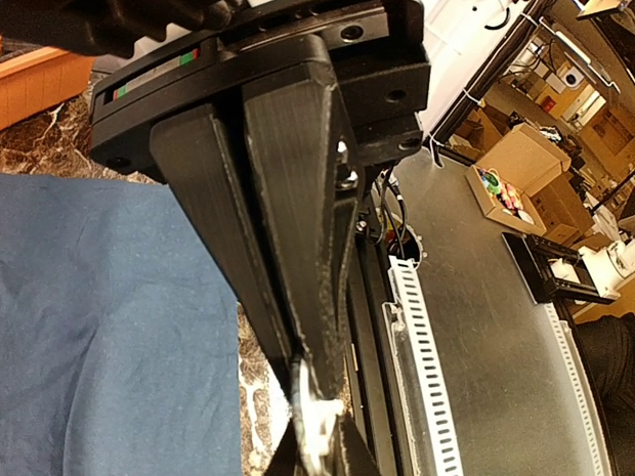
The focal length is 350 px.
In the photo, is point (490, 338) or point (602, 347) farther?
point (602, 347)

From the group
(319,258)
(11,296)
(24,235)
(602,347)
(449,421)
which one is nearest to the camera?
(319,258)

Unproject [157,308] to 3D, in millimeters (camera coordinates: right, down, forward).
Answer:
(-139, 61, 280)

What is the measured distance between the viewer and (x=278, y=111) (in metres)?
0.071

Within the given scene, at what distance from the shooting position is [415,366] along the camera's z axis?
36.2 centimetres

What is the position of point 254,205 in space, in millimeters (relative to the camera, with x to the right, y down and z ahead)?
(-15, -8, 81)

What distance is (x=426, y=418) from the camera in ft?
1.072

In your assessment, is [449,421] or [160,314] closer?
[160,314]

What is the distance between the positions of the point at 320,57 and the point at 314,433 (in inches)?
3.40

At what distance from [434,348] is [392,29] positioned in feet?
1.243

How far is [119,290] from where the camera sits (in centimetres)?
27.1

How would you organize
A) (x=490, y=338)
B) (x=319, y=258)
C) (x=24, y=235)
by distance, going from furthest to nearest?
(x=490, y=338) → (x=24, y=235) → (x=319, y=258)

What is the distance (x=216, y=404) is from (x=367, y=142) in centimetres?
23.8

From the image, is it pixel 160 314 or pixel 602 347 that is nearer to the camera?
pixel 160 314

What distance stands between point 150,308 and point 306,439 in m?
0.249

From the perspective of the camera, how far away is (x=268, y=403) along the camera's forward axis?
0.276 metres

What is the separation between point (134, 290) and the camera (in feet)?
0.911

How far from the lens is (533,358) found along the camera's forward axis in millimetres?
461

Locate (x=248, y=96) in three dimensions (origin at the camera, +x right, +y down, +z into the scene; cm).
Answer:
(-1.5, -3.1, 7.2)

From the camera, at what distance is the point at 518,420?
1.227ft

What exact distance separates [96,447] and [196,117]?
244 mm

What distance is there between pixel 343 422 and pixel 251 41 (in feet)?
0.334

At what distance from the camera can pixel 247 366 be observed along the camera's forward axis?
28.8 cm
